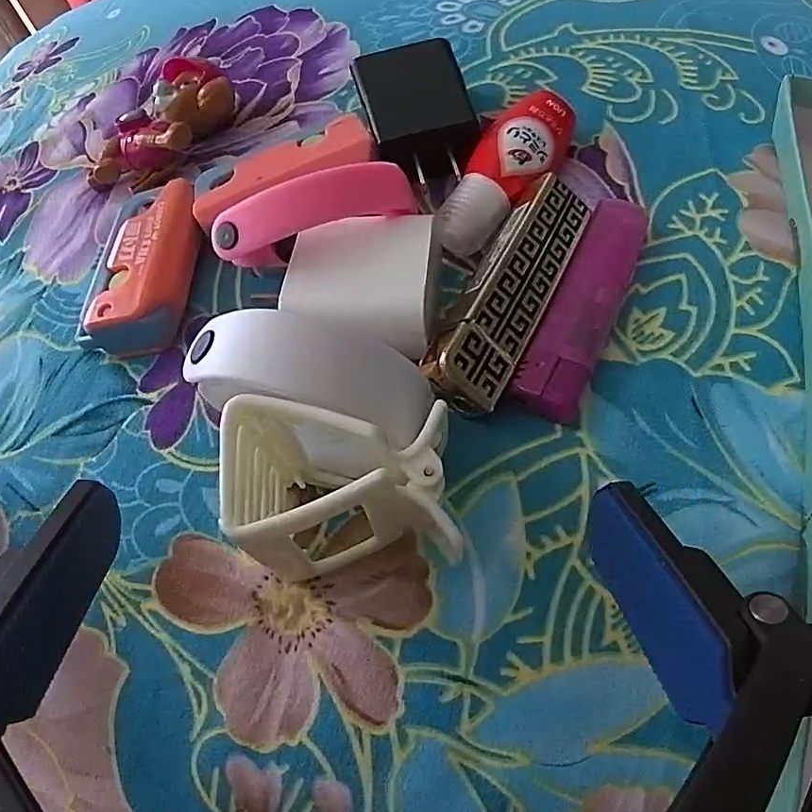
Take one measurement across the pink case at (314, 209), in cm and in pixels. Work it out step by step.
Physical size ≈ 6.1 cm
Edges: (213, 246), (405, 177)
Apparent size = sqrt((405 - 213)^2 + (246 - 177)^2) = 204 px
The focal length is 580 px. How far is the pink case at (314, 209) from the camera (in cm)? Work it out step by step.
Depth = focal length * physical size / apparent size = 580 * 6.1 / 204 = 17.3 cm
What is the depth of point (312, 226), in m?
0.16
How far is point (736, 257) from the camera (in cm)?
15.7
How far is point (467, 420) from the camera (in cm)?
15.4
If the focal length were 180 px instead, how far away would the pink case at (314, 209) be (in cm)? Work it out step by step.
Depth = focal length * physical size / apparent size = 180 * 6.1 / 204 = 5.4 cm
